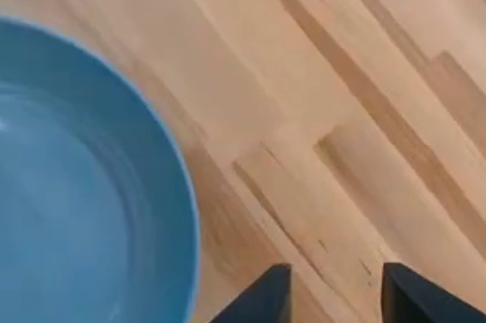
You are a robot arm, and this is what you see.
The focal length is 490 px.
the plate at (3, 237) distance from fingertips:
24.1cm
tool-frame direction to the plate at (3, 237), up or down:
down
